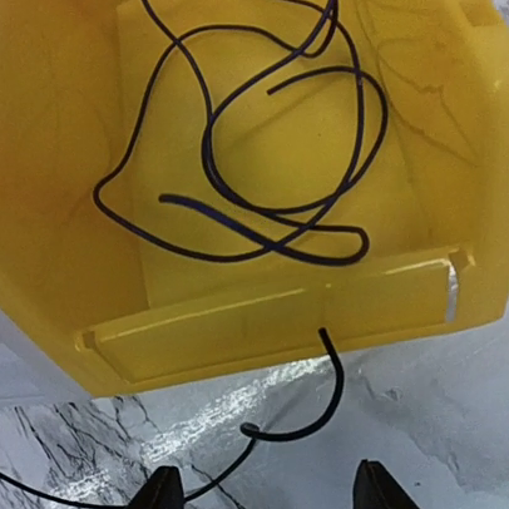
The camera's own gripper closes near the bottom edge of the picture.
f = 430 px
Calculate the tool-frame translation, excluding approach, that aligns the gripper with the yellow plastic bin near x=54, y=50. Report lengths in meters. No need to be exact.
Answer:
0.07 left and 0.10 up
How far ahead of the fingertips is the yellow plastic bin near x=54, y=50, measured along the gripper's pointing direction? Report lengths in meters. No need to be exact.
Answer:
0.08
